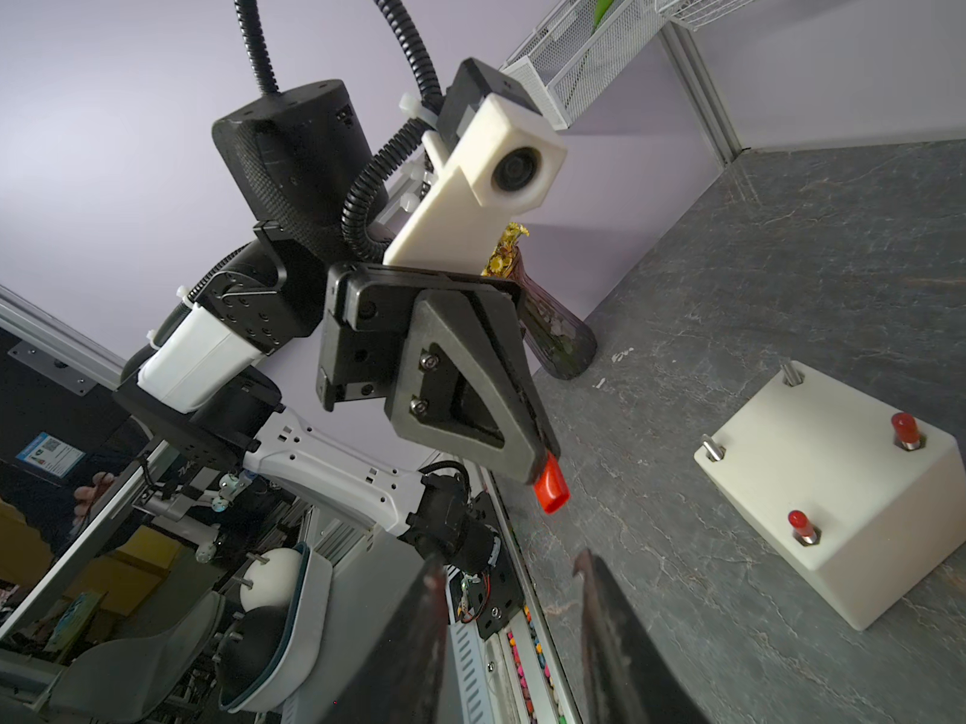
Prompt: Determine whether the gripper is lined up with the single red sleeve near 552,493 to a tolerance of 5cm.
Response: Yes

